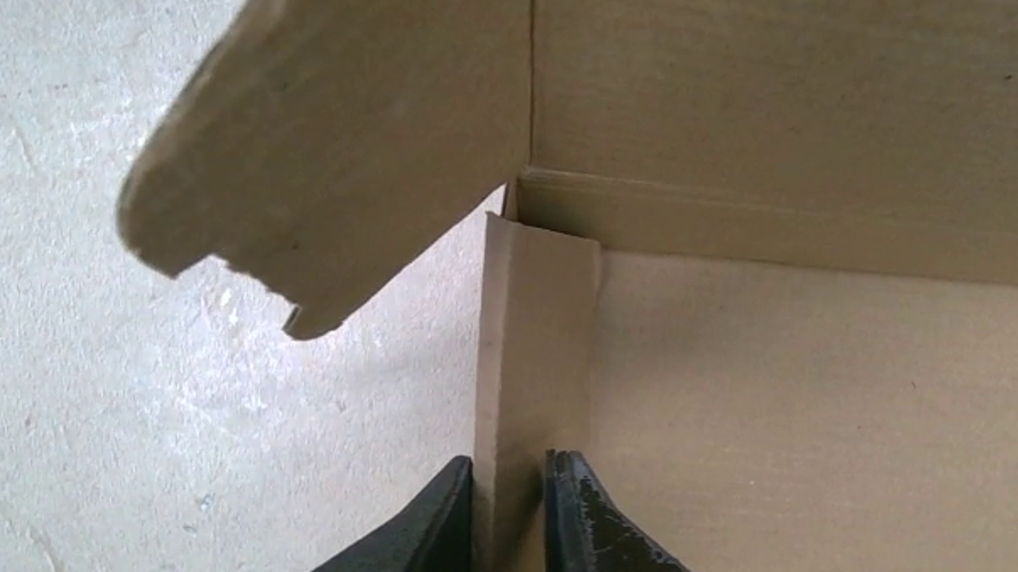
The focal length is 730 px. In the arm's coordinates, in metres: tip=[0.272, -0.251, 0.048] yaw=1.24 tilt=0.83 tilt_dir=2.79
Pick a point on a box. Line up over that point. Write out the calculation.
Box: at (871, 277)
Going straight down, the gripper lands at: (519, 462)
Gap right in the picture ≈ 0.086 m
Gap up in the picture ≈ 0.041 m
Picture right, in the arm's axes = (cos(yaw), sin(yaw)) = (cos(1.24), sin(1.24)) = (0.325, 0.946)
Picture up, in the arm's axes = (-sin(yaw), cos(yaw)) = (-0.946, 0.325)
Move = gap right * picture right + gap up * picture up = 0.086 * (0.325, 0.946) + 0.041 * (-0.946, 0.325) = (-0.011, 0.095) m
New position = tip + move = (0.272, -0.251) + (-0.011, 0.095) = (0.261, -0.156) m
Length of the move = sqrt((-0.011)^2 + 0.095^2) = 0.096 m
Lined up already (within 0.02 m)? 0.096 >= 0.02, so no
